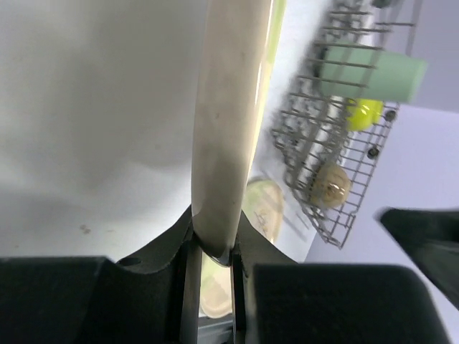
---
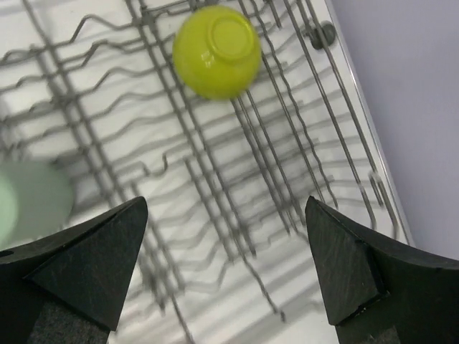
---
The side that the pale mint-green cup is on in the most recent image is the left.
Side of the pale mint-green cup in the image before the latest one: right.
